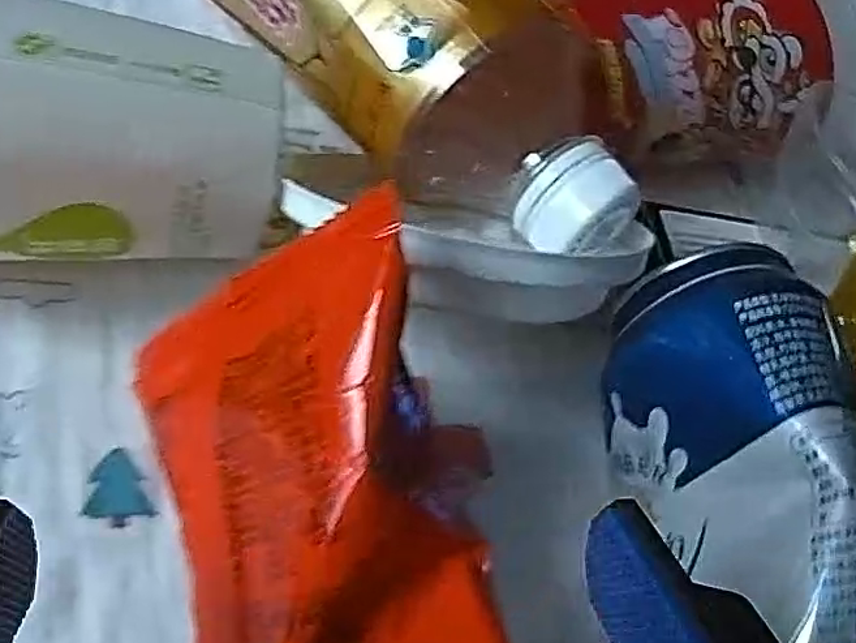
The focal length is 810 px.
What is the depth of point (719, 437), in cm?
15.5
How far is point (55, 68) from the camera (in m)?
0.160
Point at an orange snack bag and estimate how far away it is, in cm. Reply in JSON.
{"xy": [321, 481], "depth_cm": 13.0}
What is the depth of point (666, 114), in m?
0.223
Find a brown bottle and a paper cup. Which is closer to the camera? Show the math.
Brown bottle: at (412, 38), depth ≈ 18.6 cm
Paper cup: at (73, 142), depth ≈ 16.2 cm
Comparison: 16.2 < 18.6
Answer: paper cup
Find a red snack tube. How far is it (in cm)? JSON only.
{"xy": [712, 52], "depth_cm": 21.8}
